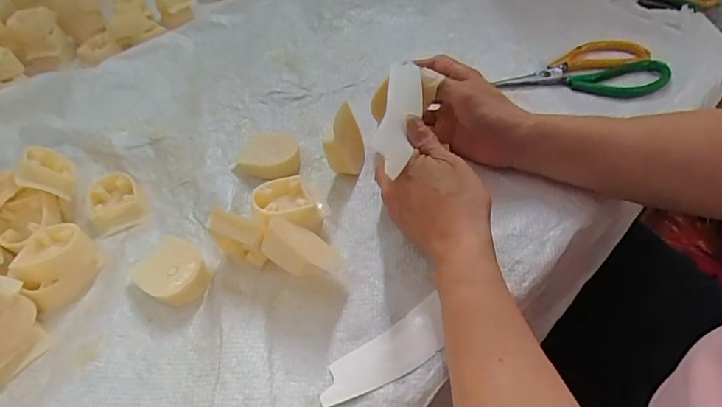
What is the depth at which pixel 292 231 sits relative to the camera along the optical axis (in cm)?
35.4

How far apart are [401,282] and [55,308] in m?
0.281

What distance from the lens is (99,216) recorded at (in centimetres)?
41.8

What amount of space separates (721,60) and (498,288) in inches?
17.07

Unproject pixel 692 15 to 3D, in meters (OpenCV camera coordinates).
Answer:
(0.394, -0.223, 0.533)

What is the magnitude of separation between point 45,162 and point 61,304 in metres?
0.140

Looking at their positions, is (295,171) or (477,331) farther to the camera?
(295,171)

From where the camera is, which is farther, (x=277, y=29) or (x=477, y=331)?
(x=277, y=29)

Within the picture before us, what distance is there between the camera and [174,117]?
1.672 feet

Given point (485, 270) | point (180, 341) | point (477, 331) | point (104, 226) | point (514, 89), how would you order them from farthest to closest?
point (514, 89) → point (104, 226) → point (180, 341) → point (485, 270) → point (477, 331)

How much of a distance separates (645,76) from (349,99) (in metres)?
0.322

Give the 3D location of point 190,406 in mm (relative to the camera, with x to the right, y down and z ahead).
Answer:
(-116, 138, 305)

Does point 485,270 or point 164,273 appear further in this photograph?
point 164,273

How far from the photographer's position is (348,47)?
60.7cm

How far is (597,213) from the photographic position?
1.268 feet

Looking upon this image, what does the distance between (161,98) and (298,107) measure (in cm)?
17.5

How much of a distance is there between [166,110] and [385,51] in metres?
0.284

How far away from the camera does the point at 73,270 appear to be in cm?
37.1

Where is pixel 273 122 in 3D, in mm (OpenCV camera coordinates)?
(-99, -91, 509)

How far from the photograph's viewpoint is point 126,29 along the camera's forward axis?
657 mm

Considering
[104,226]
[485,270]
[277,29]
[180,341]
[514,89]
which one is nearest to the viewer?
[485,270]

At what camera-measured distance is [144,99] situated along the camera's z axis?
542 millimetres

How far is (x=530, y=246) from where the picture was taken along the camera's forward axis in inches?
14.26
